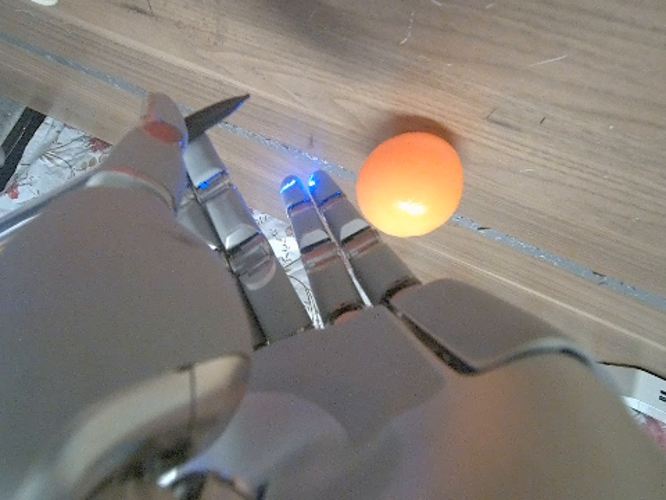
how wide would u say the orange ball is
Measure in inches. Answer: 2.9 in
